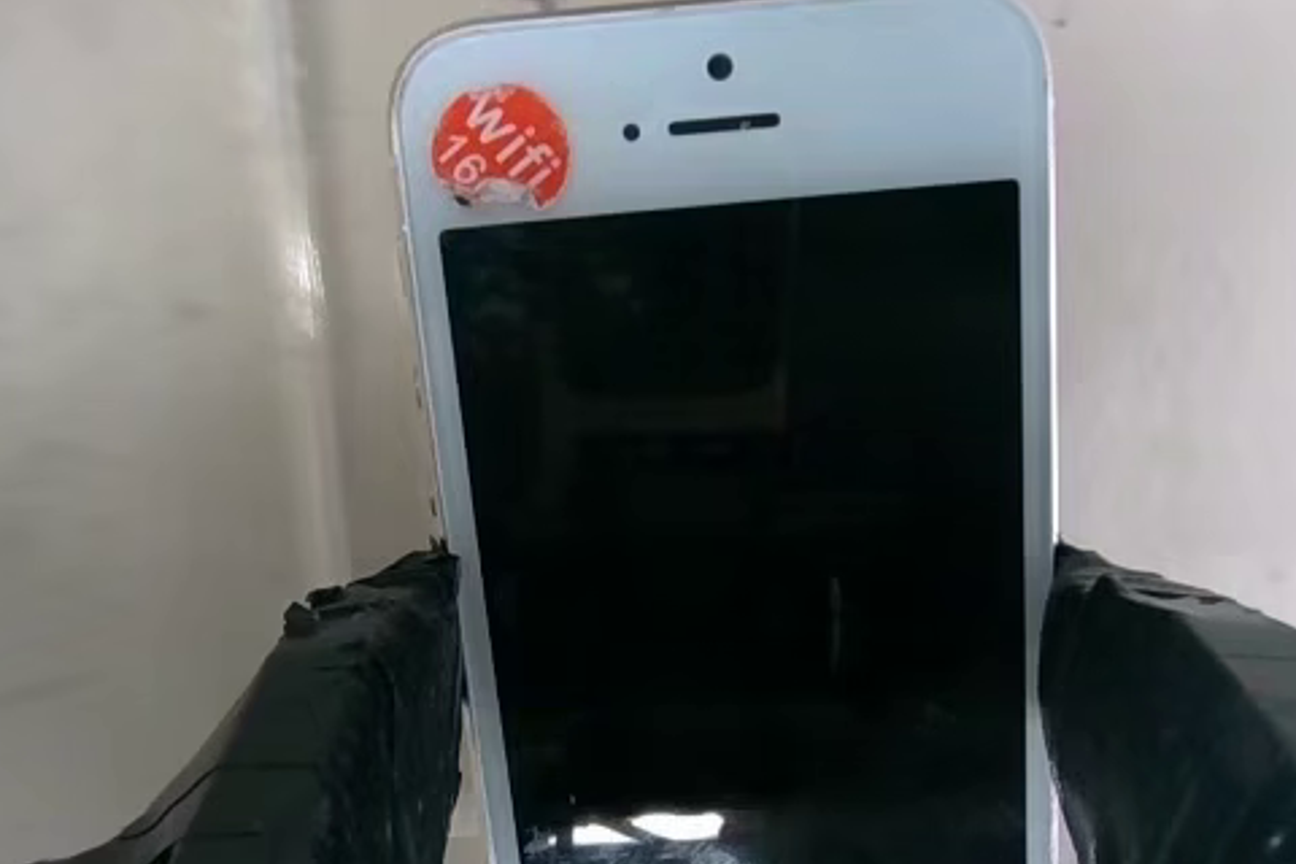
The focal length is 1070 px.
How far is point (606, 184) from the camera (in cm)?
8.7
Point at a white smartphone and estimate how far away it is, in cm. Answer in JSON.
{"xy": [727, 241], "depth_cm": 8.8}
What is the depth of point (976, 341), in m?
0.09
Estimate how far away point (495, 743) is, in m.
0.09
